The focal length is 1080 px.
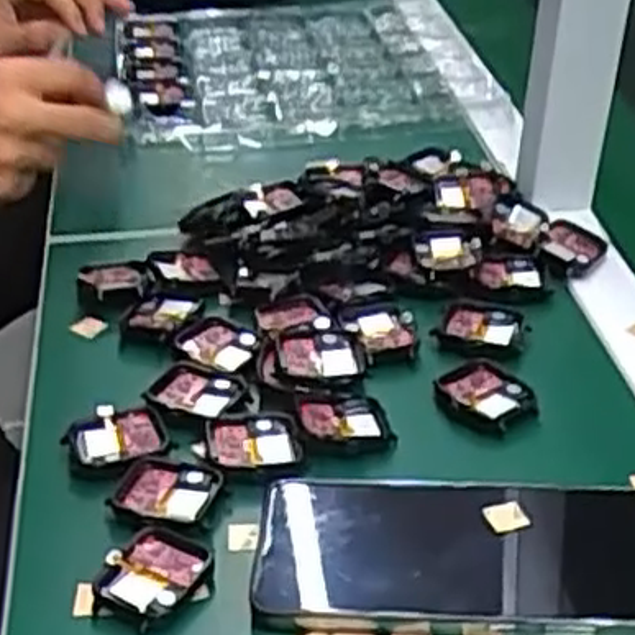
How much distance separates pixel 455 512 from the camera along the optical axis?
1.471 ft

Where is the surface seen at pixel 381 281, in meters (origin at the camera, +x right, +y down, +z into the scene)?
(0.036, -0.020, 0.608)

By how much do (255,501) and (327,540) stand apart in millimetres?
47

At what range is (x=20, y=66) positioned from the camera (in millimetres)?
676

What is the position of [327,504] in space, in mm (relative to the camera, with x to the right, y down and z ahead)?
(4, 79, 451)

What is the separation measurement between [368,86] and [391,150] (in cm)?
12.9

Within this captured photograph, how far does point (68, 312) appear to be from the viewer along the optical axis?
23.53 inches

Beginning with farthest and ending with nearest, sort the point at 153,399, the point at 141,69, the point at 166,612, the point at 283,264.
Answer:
the point at 141,69
the point at 283,264
the point at 153,399
the point at 166,612

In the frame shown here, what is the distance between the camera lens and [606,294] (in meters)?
0.61

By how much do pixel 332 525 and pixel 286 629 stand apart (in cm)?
5.2

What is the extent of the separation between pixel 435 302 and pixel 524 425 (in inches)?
4.37

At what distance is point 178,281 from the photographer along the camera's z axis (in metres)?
0.60

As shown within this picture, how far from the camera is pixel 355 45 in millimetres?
945

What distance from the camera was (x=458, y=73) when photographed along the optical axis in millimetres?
882

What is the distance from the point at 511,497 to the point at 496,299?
16.4 cm

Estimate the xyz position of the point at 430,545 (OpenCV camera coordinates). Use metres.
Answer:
(0.046, 0.093, 0.434)

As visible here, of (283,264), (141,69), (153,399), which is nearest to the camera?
(153,399)

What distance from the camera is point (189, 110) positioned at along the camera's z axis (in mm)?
806

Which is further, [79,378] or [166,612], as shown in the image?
[79,378]

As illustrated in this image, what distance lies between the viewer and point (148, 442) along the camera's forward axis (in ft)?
1.62

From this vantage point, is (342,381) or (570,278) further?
(570,278)

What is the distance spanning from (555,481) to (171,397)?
0.19 metres
